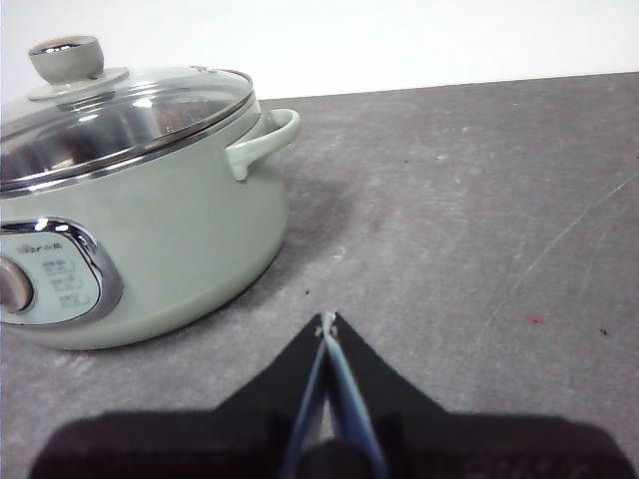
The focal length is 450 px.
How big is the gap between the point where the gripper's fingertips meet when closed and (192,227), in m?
0.18

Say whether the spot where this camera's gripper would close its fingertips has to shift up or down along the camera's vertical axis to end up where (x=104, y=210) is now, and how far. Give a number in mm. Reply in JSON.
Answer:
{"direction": "up", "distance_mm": 42}

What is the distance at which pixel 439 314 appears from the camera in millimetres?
302

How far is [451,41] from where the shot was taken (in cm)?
70.4

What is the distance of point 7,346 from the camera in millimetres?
351

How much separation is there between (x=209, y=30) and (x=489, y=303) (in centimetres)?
74.7

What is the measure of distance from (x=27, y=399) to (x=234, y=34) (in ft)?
2.30

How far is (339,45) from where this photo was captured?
2.510 ft

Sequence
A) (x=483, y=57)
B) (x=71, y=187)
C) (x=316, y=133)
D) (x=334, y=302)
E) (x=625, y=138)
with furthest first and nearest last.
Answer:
(x=483, y=57)
(x=316, y=133)
(x=625, y=138)
(x=334, y=302)
(x=71, y=187)

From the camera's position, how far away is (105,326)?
286 millimetres

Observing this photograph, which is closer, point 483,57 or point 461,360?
point 461,360

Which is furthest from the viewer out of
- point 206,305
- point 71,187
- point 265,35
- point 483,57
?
point 265,35

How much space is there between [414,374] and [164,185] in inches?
7.30

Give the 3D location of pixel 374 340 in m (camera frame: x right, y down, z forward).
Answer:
(0.031, 0.067, 0.293)

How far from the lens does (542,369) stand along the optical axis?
25.4 centimetres

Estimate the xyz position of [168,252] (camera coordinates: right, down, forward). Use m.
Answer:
(-0.099, 0.009, 0.281)

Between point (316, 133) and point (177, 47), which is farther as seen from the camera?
point (177, 47)

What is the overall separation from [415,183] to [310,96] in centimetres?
42.4

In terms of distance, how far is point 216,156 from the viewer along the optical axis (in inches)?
11.30

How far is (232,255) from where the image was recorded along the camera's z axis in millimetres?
313

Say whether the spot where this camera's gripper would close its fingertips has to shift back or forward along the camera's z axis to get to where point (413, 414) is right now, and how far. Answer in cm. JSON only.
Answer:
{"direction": "back", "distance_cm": 7.5}

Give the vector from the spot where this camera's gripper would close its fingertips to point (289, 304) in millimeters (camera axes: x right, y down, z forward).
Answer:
(-29, 25, 205)

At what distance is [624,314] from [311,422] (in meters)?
0.26

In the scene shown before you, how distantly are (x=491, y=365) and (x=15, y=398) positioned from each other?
0.31 m

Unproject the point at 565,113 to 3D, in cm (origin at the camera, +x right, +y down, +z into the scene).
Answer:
(29.1, -15.3, 55.3)

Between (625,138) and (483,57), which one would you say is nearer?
(625,138)

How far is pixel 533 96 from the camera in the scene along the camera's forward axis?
623 millimetres
